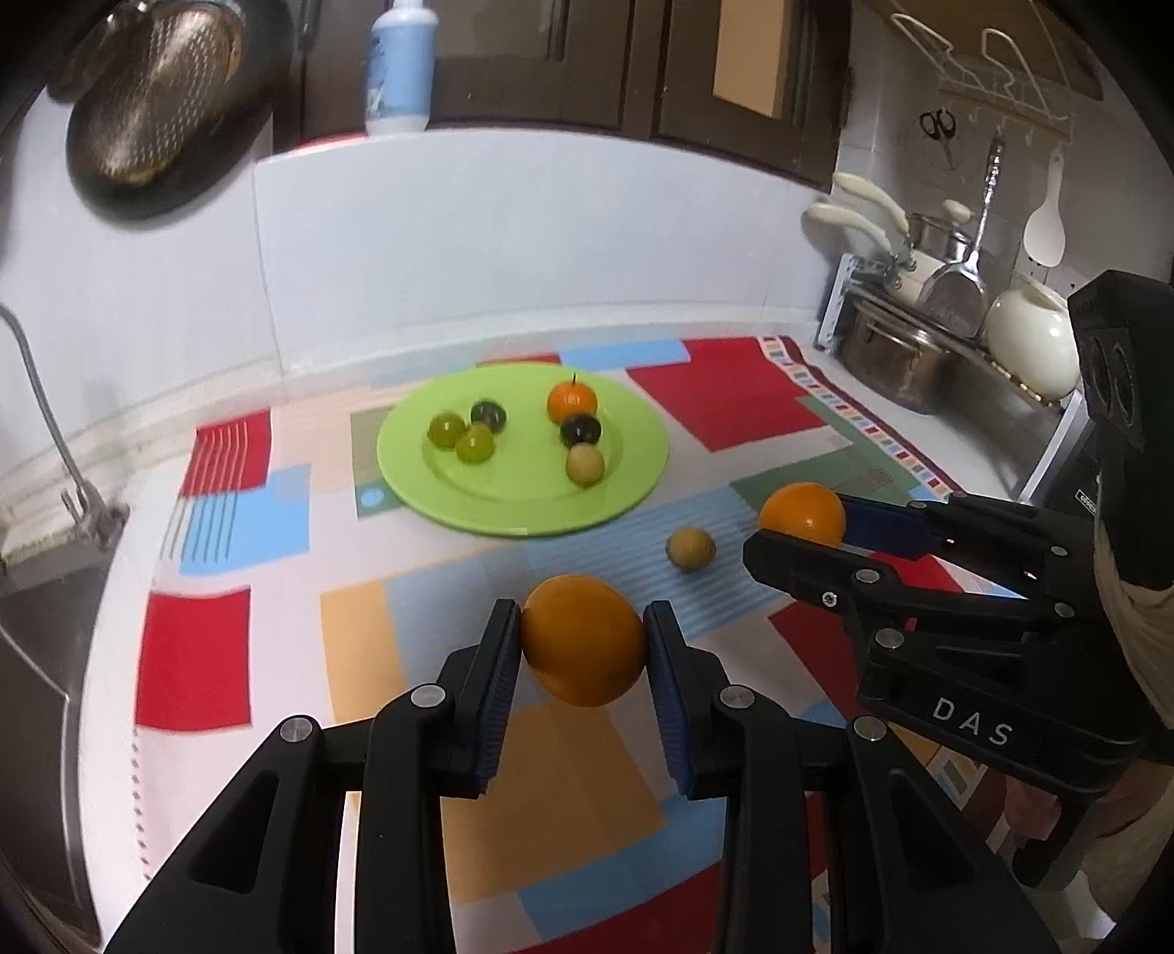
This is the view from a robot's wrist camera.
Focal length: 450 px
Which is the more faraway one, the small tan fruit at (690, 549) or the green plate at (632, 478)?
Answer: The green plate
How wide does the hand have to open to take the small tan fruit at (690, 549)? No need to be exact.
Answer: 3 cm
Could you tell me how far apart the small tan fruit at (690, 549) and the green plate at (632, 478) really are? No need to be exact.
Answer: 7 cm
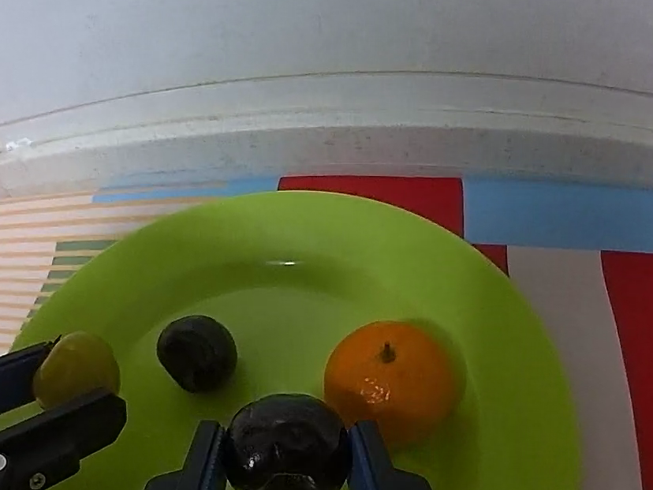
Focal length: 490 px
Which is the more faraway one, the small dark fruit at (198, 353) or the yellow-green fruit at (74, 366)?
Answer: The small dark fruit
How wide does the hand have to open to take the small dark fruit at (198, 353)? No need to be exact.
Answer: 3 cm
Could you tell me how far apart the small dark fruit at (198, 353) and the dark round fruit at (285, 460) really are? No need to be exact.
Answer: 7 cm
